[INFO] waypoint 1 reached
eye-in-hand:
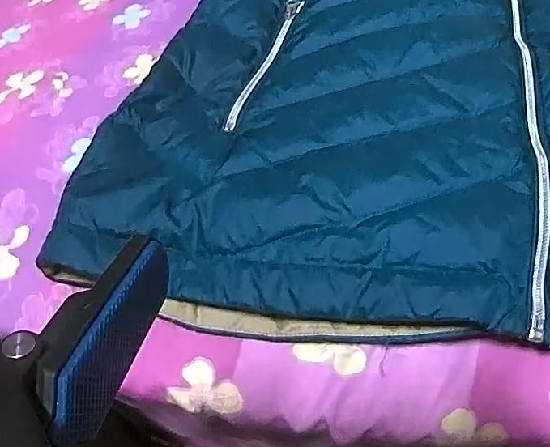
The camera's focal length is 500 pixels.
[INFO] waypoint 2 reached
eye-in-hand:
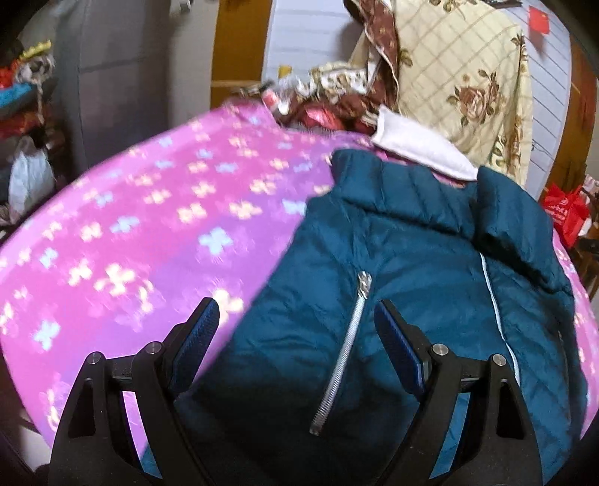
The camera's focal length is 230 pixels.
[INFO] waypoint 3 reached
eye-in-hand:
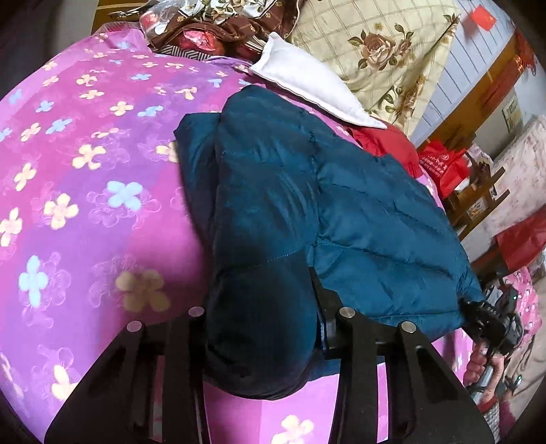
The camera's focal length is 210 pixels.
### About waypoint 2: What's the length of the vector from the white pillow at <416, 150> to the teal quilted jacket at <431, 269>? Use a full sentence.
Between the white pillow at <416, 150> and the teal quilted jacket at <431, 269>, the distance is 53.0 centimetres.

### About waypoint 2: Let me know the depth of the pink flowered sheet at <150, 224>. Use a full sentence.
The picture puts the pink flowered sheet at <150, 224> at a depth of 25.1 centimetres.

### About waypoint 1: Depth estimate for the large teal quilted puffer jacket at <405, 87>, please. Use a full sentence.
The large teal quilted puffer jacket at <405, 87> sits 27.6 centimetres from the camera.

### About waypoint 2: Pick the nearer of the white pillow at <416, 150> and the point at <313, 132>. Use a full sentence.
Between the white pillow at <416, 150> and the point at <313, 132>, the one more in the foreground is the white pillow at <416, 150>.

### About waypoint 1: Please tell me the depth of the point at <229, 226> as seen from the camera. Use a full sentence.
Measured from the camera, the point at <229, 226> is 24.5 centimetres away.

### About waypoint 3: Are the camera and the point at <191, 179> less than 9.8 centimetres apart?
no

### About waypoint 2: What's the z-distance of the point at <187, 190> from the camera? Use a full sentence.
The depth of the point at <187, 190> is 32.1 centimetres.

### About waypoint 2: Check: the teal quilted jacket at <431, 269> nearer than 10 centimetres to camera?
no

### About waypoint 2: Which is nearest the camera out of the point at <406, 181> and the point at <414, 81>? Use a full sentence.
Looking at the point at <406, 181> and the point at <414, 81>, what sits nearer the lens is the point at <406, 181>.

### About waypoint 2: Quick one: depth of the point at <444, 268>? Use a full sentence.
Relative to the camera, the point at <444, 268> sits at a depth of 21.0 centimetres.

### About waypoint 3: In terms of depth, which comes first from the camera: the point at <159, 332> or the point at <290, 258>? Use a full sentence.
Between the point at <159, 332> and the point at <290, 258>, the one more in the foreground is the point at <159, 332>.

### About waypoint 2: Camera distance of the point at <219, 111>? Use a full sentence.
The picture puts the point at <219, 111> at a depth of 68.1 centimetres.

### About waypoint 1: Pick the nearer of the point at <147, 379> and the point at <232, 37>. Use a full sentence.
In the comparison between the point at <147, 379> and the point at <232, 37>, the closer to the camera is the point at <147, 379>.

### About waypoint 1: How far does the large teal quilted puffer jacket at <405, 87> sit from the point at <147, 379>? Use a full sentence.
Going straight from the point at <147, 379> to the large teal quilted puffer jacket at <405, 87> covers 21.4 centimetres.

